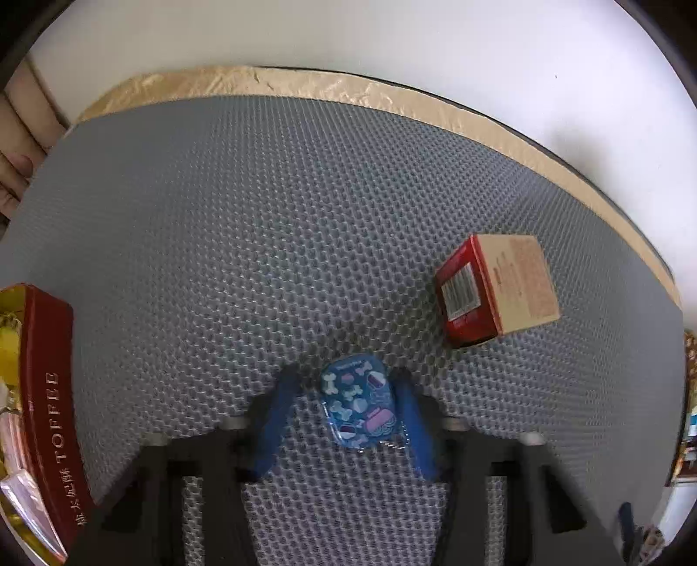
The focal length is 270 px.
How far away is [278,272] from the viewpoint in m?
0.14

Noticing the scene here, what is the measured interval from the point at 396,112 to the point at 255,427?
0.25 meters

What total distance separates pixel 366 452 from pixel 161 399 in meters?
0.11

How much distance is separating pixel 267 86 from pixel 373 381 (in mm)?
279

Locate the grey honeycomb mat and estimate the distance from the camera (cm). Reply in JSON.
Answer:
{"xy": [262, 218], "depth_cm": 15.0}

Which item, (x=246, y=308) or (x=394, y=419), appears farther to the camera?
(x=246, y=308)

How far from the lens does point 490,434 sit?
0.12 m

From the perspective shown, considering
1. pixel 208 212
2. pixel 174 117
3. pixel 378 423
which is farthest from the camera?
pixel 174 117

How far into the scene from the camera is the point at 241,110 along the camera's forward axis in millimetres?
183

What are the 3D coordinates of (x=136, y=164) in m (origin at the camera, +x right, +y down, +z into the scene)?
(-0.187, -0.122, 0.163)

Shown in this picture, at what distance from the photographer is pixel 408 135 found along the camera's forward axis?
182 mm

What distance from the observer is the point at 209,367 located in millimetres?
124

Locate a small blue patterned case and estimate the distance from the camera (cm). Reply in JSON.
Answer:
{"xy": [360, 407], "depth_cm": 10.3}

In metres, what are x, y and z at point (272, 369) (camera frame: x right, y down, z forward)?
(-0.036, 0.035, 0.126)

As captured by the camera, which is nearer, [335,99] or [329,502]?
[329,502]

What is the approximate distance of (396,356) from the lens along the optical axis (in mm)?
132

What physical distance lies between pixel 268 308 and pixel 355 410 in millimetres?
68

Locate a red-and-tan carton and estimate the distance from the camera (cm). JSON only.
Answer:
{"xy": [497, 290], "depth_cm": 9.9}

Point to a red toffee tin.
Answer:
(48, 392)

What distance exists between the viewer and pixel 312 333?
0.13 meters

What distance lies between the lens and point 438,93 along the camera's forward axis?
0.21 meters
